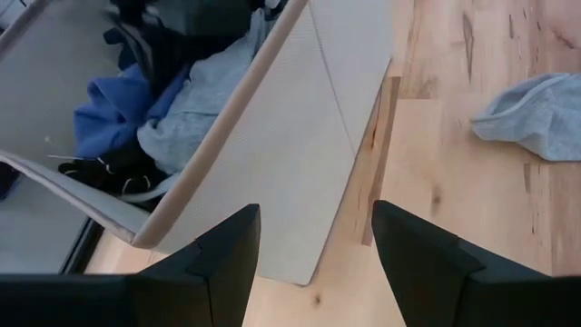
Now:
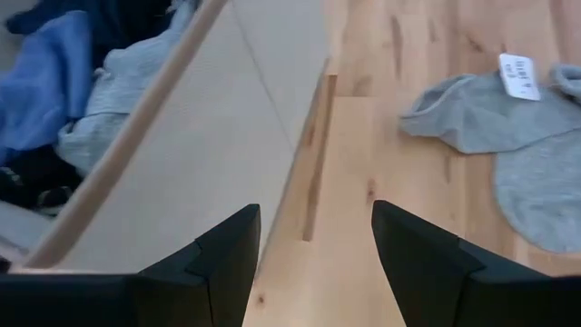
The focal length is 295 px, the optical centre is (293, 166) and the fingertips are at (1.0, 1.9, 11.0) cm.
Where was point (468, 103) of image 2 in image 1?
[557, 105]
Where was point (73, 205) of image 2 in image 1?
[169, 199]
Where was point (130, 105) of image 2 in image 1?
[208, 106]
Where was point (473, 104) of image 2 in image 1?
[563, 107]
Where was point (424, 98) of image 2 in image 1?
[501, 100]
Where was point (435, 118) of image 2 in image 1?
[515, 121]
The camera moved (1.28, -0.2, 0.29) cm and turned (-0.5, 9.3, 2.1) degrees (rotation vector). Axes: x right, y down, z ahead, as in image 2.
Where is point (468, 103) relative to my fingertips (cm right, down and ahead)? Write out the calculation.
Same point in image 1: (557, 105)
Lens distortion: small
With the camera's turn undone = (557, 105) rotated by (0.5, -9.3, -2.1) degrees = (479, 102)
Parallax in x = 479 − 468 = 11 px
Pixels from centre = 479 − 293 = 186 px
Depth = (focal length × move right − pixels from centre × move ahead) ÷ parallax = (295 × 1.28 − 186 × 0.29) ÷ 11 = (377.6 − 53.94) ÷ 11 = 323.66 ÷ 11 = 29.4 cm
Right of the camera ≈ 17.7 cm
Down from the camera ≈ -6.4 cm
From the fingertips = (right, down, depth) − fingertips = (17.7, -6.4, 29.4) − (1.0, 1.9, 11.0) = (16.7, -8.3, 18.4) cm
Between the fingers? no
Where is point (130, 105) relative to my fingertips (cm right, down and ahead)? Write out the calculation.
Same point in image 1: (208, 106)
Lens distortion: small
With the camera's turn undone = (208, 106) rotated by (0.5, -9.3, -2.1) degrees = (150, 104)
Parallax in x = 150 − 130 = 20 px
Pixels from centre = 150 − 293 = -143 px
Depth = (focal length × move right − pixels from centre × move ahead) ÷ parallax = (295 × 1.28 − (-143) × 0.29) ÷ 20 = (377.6 − (-41.47)) ÷ 20 = 419.07 ÷ 20 = 21.0 cm
Right of the camera = (x − centre x) × depth ÷ focal length = (130 − 293) × 21.0 ÷ 295 = -11.6 cm
Down from the camera = (y − centre y) × depth ÷ focal length = (105 − 166) × 21.0 ÷ 295 = -4.3 cm
From the fingertips = (right, down, depth) − fingertips = (-11.6, -4.3, 21.0) − (1.0, 1.9, 11.0) = (-12.6, -6.2, 10.0) cm
Between the fingers? no
